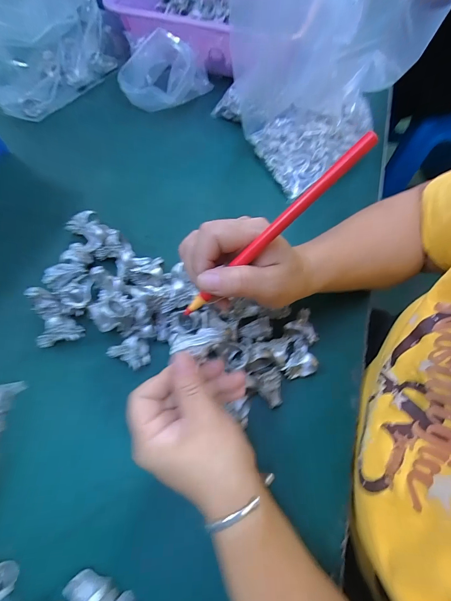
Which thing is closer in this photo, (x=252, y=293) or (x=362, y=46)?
(x=252, y=293)

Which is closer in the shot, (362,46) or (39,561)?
(39,561)

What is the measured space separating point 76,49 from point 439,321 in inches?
25.50

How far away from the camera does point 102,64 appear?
0.531 metres

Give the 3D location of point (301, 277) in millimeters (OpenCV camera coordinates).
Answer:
(62, -17, 237)

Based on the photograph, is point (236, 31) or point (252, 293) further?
point (236, 31)

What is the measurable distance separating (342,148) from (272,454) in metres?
0.386

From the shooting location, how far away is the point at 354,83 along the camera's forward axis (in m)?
0.331

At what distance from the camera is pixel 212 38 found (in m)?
0.447

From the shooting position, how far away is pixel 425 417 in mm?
195

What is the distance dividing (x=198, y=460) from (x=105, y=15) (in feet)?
2.121

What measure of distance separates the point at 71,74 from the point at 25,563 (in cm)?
62.2

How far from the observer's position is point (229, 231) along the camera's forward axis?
0.207 metres

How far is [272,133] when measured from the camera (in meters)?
0.417

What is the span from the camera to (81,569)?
0.813 feet

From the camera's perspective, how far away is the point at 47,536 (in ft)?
0.876

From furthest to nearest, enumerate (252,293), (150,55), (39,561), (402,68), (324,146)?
(150,55) > (324,146) > (402,68) > (39,561) > (252,293)

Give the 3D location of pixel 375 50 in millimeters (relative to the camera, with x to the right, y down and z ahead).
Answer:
(161, -263, 323)

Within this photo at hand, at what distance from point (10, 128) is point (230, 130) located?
31.3cm

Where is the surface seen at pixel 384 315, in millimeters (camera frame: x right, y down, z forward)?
(250, 25, 447)

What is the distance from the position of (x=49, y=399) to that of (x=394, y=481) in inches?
12.59

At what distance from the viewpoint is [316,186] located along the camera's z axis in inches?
7.60

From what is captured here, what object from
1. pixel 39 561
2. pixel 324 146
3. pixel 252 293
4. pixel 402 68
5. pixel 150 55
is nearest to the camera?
pixel 252 293
